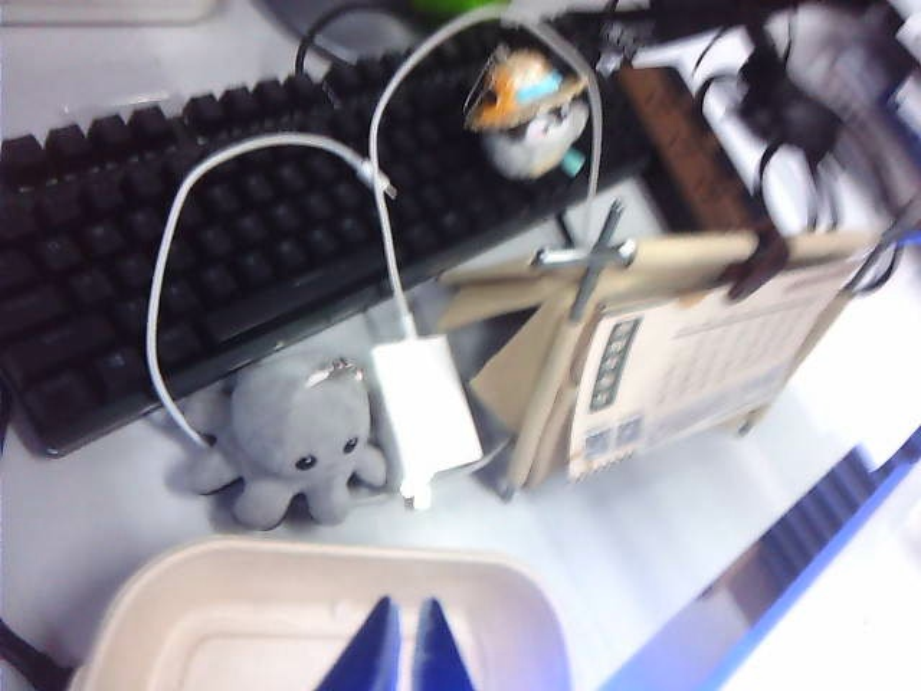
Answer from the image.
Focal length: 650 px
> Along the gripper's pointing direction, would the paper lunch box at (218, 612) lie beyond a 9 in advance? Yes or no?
No.
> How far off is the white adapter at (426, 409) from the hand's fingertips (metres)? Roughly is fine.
Approximately 0.23 m.
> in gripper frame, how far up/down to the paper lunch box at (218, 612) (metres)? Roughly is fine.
Down: 0.15 m.
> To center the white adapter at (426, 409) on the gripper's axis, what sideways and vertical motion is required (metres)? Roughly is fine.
Left: 0.02 m, then down: 0.10 m.
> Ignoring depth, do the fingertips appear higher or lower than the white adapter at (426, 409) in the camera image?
Lower.
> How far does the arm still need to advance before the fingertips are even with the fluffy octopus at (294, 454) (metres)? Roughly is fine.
Approximately 0.15 m.
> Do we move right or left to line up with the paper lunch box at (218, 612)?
Left.
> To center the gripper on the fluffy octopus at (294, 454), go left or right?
Left.
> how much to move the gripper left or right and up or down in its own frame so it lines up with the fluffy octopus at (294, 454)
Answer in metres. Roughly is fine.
Left: 0.07 m, then down: 0.09 m.
